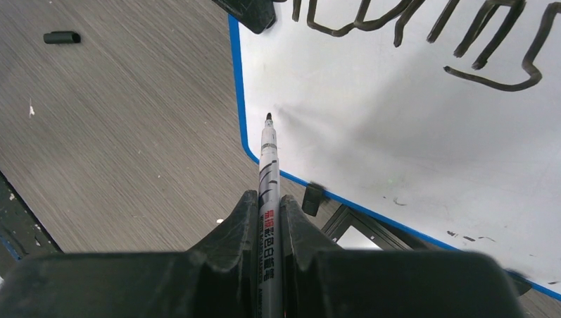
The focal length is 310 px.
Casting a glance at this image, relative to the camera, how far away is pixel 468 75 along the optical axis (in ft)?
0.40

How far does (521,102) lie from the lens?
119 mm

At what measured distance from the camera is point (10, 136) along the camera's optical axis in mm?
376

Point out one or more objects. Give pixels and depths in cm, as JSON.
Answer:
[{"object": "slim white marker", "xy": [269, 168], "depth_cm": 14.4}]

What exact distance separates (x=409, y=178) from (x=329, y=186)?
0.06 meters

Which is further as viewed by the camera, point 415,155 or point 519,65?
point 415,155

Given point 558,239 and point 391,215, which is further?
point 391,215

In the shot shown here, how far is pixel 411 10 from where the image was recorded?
0.370 feet

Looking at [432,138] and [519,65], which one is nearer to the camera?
[519,65]

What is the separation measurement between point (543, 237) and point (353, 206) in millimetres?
111

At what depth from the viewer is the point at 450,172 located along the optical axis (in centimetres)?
16.4

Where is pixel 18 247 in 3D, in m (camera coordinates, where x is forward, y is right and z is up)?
(0.385, -0.340, -0.114)

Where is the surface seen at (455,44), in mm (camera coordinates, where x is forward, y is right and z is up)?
(115, 66, 43)

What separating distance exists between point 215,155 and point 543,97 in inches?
9.42

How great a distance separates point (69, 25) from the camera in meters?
0.34

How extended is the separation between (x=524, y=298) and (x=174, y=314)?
28.0cm

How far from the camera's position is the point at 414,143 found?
160mm

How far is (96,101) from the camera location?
0.33m
